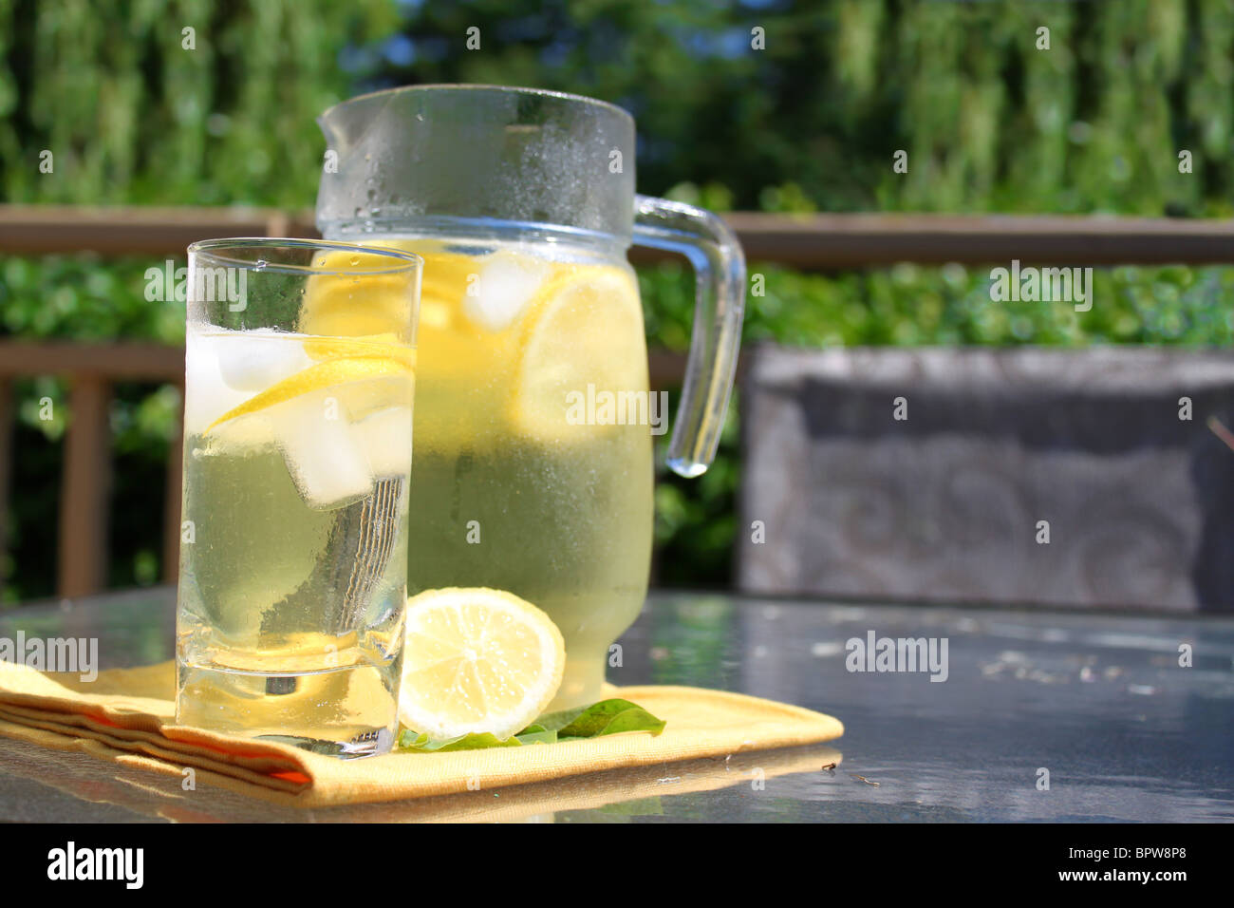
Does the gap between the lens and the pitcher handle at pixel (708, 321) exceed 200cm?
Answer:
no
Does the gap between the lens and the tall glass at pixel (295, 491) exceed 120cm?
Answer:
no
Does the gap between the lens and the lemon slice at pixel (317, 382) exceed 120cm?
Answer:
no
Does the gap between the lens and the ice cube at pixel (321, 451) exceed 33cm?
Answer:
yes
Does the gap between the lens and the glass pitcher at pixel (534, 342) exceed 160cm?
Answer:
no
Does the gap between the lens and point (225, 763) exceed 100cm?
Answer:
no
